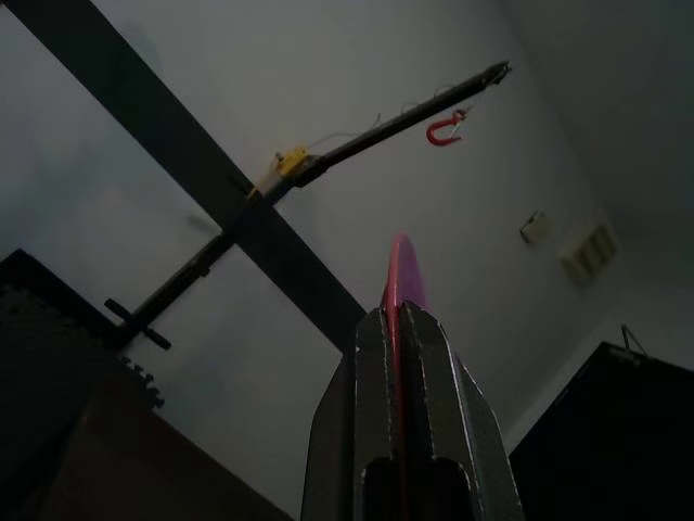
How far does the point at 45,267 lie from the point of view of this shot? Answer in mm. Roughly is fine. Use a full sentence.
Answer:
From the lens, the point at 45,267 is about 1259 mm away.
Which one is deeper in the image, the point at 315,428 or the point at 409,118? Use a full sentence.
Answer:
Of the point at 409,118 and the point at 315,428, the one with the larger depth is the point at 409,118.
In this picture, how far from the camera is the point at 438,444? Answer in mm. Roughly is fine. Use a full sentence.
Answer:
Relative to the camera, the point at 438,444 sits at a depth of 67 mm.
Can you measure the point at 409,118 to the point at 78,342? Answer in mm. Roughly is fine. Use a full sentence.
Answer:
Measured in 3D, the distance from the point at 409,118 to the point at 78,342 is 1036 mm.
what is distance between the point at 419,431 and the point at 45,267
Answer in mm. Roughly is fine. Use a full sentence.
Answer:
As the crow flies, the point at 419,431 to the point at 45,267 is 1487 mm.
